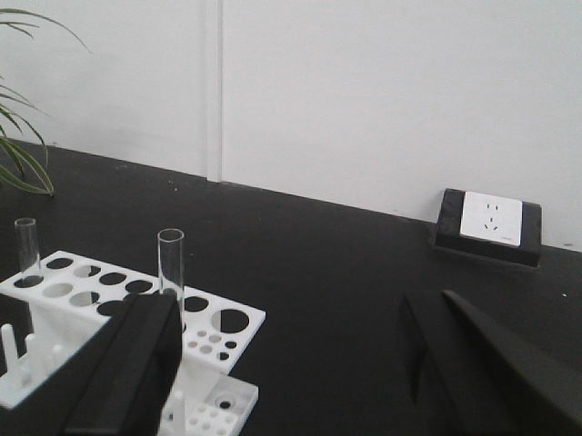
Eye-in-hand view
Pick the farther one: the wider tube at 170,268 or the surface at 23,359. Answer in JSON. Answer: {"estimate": "surface at 23,359"}
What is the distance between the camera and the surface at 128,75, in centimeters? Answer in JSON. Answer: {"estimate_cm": 88.7}
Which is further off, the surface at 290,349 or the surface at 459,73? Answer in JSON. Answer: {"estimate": "surface at 459,73"}
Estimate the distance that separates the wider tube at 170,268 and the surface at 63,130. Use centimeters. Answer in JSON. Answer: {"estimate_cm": 81.8}
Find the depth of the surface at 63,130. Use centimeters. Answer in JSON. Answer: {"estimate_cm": 99.3}
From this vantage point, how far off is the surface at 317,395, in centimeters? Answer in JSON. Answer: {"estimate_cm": 42.0}
